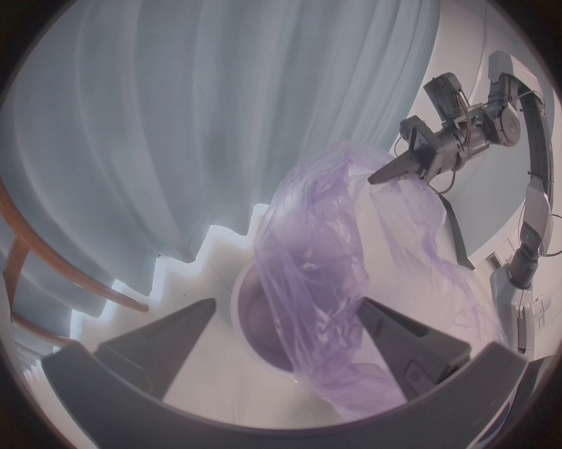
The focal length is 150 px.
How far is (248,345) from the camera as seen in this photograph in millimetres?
165

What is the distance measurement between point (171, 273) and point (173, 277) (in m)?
0.01

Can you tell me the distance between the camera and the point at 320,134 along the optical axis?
1.817 ft

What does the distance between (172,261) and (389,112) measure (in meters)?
1.57

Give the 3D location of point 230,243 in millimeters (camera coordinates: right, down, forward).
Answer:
(-187, 69, 540)

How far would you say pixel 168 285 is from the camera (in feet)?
1.28

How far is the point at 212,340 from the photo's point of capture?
0.33 m

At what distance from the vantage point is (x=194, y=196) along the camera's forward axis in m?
0.38

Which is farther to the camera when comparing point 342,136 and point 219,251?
point 342,136

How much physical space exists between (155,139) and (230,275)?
41.9 cm

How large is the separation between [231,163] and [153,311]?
1.578ft

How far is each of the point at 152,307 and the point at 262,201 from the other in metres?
0.58

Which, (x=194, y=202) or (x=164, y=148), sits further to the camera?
(x=194, y=202)

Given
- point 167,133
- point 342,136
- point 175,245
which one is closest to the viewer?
point 167,133

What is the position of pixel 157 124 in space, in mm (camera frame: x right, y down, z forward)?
(-222, -180, 192)

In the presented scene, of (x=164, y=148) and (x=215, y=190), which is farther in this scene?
(x=215, y=190)

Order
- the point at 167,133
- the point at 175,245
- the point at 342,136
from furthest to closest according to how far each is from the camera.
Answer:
the point at 342,136
the point at 175,245
the point at 167,133

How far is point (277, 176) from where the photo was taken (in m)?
0.58

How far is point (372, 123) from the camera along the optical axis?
74.2 centimetres

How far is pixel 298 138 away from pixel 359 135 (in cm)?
50.9

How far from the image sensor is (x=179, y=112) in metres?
0.23

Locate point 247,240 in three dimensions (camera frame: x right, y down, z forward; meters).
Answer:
(-0.129, 0.060, 0.571)

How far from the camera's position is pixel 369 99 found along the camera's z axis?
529 millimetres
